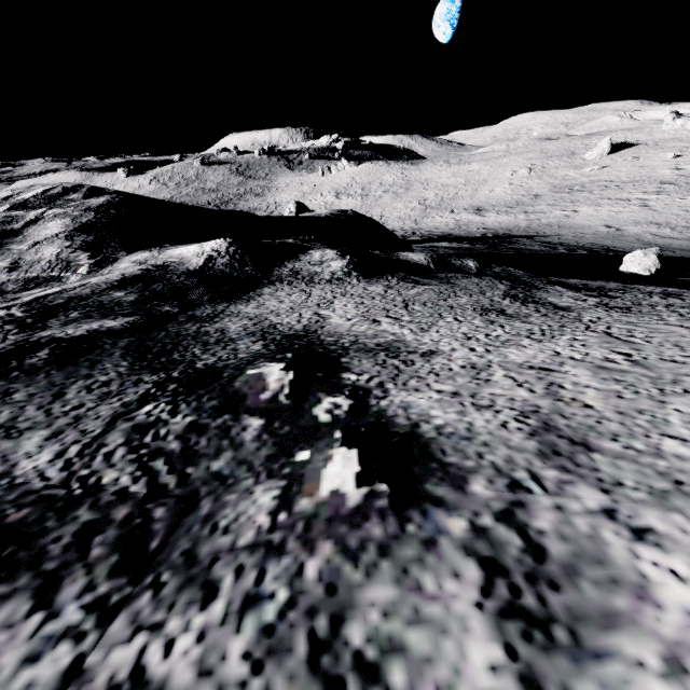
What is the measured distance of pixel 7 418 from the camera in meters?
1.14

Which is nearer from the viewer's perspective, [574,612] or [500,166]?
[574,612]

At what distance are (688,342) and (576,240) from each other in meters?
22.2

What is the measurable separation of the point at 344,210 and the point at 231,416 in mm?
8143

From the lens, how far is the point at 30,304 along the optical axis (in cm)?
210

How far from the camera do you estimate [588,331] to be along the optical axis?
1577mm

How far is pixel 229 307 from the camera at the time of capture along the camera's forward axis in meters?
2.29

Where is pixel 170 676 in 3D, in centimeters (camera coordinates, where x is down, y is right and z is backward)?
(48, -25, -50)

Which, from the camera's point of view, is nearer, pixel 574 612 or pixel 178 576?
pixel 574 612

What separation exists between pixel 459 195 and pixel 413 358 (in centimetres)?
5389

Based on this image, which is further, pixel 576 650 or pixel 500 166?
pixel 500 166

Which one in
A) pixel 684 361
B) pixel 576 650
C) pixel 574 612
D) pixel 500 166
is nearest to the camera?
pixel 576 650

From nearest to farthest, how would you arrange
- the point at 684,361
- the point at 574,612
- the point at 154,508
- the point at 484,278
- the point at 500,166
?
1. the point at 574,612
2. the point at 154,508
3. the point at 684,361
4. the point at 484,278
5. the point at 500,166

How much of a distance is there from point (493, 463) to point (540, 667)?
15.2 inches

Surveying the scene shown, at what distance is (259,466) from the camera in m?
0.95

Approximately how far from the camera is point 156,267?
3029mm

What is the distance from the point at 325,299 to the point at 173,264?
164 cm

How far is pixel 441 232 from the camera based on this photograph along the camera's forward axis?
27.6m

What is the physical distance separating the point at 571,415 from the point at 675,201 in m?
38.1

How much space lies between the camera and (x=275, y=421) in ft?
3.61

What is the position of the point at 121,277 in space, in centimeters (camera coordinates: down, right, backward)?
(-52, -173, -267)

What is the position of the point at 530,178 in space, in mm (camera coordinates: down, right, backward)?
(-22707, 25353, -47031)

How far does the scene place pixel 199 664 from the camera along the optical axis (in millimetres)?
512
